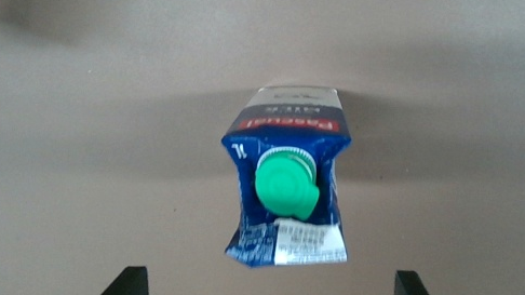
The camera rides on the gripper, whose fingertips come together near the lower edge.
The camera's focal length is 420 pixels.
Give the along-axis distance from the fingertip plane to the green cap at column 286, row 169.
5.0 centimetres
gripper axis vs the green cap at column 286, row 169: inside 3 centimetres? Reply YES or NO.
NO
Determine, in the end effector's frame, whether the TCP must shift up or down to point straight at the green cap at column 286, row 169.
up
